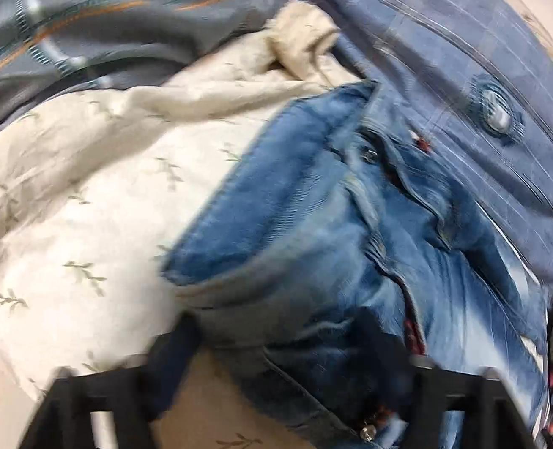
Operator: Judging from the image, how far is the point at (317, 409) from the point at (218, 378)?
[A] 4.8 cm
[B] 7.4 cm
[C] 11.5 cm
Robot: A
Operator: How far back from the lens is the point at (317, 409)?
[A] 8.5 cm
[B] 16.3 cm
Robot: A
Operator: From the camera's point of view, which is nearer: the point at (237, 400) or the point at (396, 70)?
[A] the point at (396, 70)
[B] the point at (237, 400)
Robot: B
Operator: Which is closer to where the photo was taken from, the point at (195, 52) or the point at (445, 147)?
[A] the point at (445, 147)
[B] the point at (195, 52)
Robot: B
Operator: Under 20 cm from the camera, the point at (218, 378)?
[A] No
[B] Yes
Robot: B
